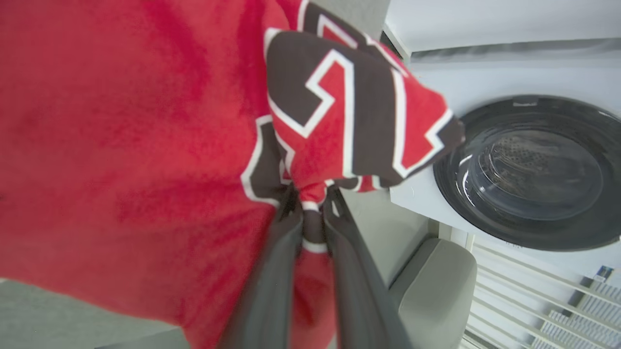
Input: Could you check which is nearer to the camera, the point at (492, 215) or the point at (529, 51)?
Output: The point at (529, 51).
